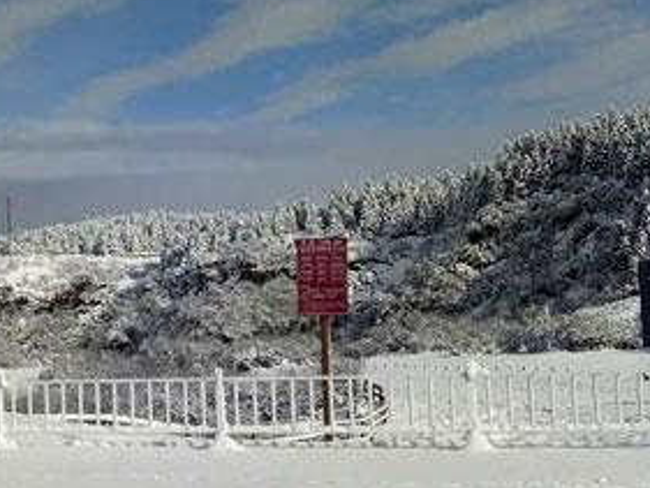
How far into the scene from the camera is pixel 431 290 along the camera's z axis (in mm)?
47370

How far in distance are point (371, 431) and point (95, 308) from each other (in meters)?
29.9

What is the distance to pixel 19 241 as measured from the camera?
71254mm

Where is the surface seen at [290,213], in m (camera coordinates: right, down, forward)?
(-2.40, -2.04, 75.88)

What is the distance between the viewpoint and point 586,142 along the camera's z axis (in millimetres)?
61404

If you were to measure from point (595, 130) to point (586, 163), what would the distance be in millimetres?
4070

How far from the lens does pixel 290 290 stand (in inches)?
1747

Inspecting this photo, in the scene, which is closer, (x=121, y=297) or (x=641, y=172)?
(x=121, y=297)

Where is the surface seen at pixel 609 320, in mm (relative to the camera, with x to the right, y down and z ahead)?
(9993, 2724, 41357)

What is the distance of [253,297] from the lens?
4397 centimetres

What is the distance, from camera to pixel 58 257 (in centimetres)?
4624

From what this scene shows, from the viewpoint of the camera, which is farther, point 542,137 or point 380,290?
point 542,137

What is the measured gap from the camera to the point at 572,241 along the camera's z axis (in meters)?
51.3

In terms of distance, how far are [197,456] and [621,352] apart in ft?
80.7

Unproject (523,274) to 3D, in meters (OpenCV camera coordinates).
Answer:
(8.43, 1.30, 49.44)

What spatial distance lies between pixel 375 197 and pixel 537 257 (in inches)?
1028

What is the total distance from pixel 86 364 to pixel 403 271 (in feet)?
52.5

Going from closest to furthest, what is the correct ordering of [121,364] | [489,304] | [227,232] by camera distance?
[121,364], [489,304], [227,232]

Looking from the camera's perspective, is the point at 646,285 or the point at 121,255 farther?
the point at 121,255

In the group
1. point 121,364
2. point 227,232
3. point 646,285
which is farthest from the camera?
point 227,232

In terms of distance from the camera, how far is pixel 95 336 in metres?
41.5

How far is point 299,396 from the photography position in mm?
27151

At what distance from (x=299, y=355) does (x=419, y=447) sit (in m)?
24.3
